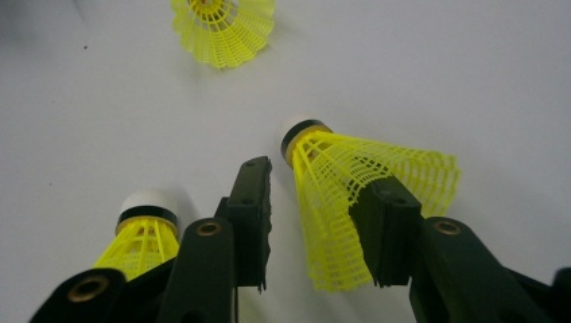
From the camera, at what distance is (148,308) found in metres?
0.06

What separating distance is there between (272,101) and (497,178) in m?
0.12

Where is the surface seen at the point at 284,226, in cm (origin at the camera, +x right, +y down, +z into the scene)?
(0.0, 3.1, 14.3)

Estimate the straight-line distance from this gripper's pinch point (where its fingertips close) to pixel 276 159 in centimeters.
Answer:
5.1

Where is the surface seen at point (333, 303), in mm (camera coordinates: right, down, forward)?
(21, 60, 125)

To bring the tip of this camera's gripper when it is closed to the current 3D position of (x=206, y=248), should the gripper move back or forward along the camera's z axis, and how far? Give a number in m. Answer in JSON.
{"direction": "back", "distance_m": 0.050}

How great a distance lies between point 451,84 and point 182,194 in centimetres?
16.2

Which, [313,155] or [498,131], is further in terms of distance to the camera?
[498,131]

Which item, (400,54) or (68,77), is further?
(68,77)

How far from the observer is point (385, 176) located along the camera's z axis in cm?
8.6

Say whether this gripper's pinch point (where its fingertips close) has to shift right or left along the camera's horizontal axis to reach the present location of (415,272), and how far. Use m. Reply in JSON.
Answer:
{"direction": "right", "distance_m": 0.023}

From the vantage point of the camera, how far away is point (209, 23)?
0.21 meters

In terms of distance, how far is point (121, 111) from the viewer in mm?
198

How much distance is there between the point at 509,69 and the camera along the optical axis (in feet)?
0.53

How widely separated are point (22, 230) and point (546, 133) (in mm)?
284

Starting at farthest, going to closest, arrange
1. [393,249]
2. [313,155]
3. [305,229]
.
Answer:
[305,229], [313,155], [393,249]

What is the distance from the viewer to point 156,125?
18.6 centimetres

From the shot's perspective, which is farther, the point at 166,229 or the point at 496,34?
the point at 496,34

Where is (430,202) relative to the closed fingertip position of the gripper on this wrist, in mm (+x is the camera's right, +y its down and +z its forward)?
(51, 8, 8)

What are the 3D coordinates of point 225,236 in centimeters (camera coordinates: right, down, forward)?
(-1.3, 1.7, 6.7)

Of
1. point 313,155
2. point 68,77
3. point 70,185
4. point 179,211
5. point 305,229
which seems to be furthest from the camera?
point 68,77

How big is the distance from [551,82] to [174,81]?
223 millimetres

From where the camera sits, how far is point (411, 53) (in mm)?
177

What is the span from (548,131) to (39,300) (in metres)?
0.27

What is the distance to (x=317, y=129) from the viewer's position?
0.12 meters

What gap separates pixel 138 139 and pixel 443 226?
6.93 inches

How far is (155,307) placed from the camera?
61mm
